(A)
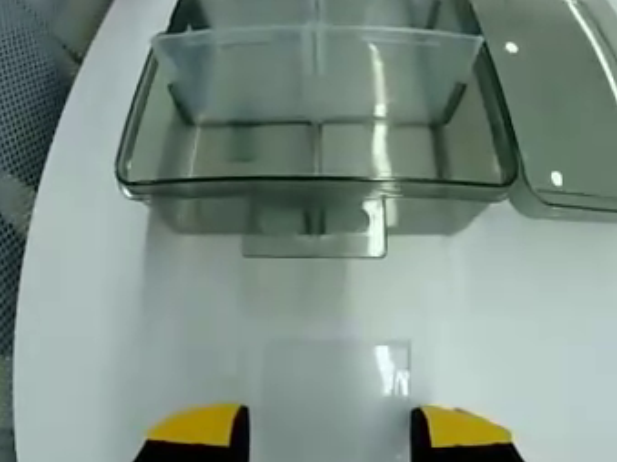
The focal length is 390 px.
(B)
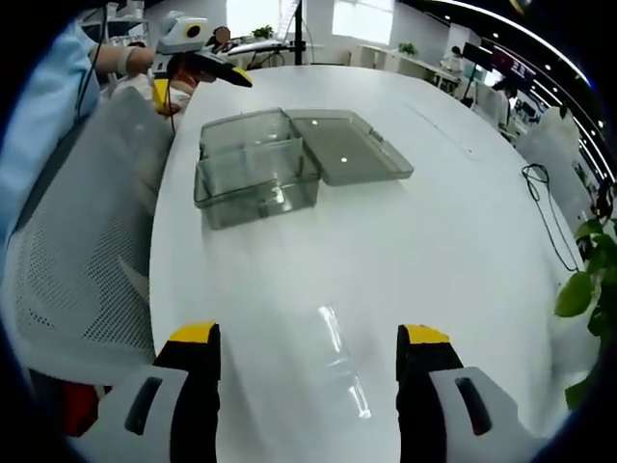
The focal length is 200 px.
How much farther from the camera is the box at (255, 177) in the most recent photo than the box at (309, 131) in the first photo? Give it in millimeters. 61 mm
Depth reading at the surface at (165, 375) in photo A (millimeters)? 125 mm
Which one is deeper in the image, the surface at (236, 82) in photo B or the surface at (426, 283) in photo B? the surface at (236, 82) in photo B
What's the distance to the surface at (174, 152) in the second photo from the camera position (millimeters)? 269 mm
